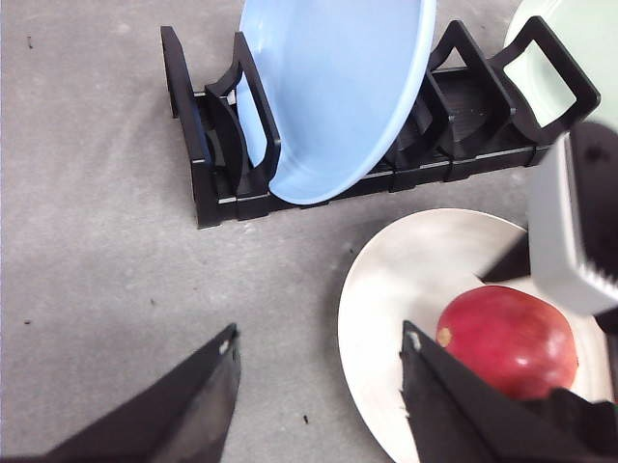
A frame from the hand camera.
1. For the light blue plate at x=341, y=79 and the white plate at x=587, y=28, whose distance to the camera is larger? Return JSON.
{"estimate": "white plate"}
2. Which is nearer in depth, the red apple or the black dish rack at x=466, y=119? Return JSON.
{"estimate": "red apple"}
